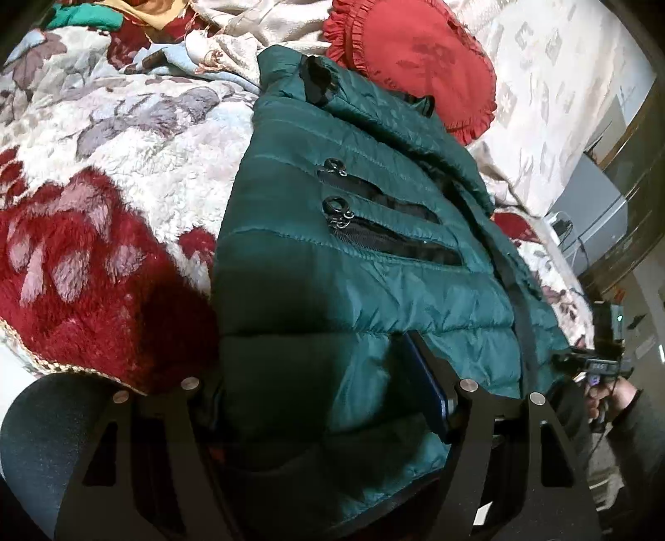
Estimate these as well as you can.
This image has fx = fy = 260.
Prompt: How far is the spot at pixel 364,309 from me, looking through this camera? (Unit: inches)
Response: About 4.0 in.

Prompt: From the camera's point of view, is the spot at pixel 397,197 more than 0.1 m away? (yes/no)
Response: Yes.

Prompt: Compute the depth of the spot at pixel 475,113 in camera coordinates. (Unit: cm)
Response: About 44.3 cm.

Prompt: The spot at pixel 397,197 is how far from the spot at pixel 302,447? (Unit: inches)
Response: About 6.5 in.

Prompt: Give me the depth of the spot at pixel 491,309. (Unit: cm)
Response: About 15.1 cm.

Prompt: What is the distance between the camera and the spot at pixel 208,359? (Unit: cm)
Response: About 10.1 cm.

